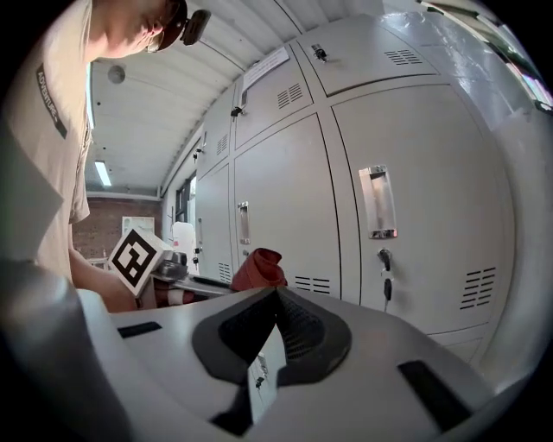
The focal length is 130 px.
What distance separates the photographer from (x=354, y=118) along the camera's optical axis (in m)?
0.17

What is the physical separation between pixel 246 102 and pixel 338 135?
1.207 feet

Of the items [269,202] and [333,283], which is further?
[269,202]

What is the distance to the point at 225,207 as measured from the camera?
1.255 ft

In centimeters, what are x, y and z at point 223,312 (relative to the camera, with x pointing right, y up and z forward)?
(-3.1, -5.3, 6.3)

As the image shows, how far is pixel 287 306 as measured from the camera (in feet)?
0.29

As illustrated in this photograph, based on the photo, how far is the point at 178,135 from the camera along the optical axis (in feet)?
5.43

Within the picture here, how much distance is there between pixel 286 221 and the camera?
0.834 ft

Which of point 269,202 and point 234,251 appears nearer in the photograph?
point 269,202

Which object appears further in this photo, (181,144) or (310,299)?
(181,144)

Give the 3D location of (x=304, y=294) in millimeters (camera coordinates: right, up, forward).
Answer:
(21, -57, 92)

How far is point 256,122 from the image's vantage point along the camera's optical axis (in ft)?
1.03

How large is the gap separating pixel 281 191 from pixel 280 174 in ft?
0.12

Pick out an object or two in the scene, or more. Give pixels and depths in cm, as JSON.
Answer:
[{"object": "handle", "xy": [378, 203], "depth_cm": 16.1}, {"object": "key", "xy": [386, 260], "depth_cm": 13.2}, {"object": "cloth", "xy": [257, 268], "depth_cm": 14.2}]

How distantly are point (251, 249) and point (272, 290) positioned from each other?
224 millimetres

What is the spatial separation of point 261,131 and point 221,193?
0.735 feet

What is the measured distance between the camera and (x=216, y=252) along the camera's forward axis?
0.42 m

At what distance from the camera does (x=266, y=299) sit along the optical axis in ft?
0.30
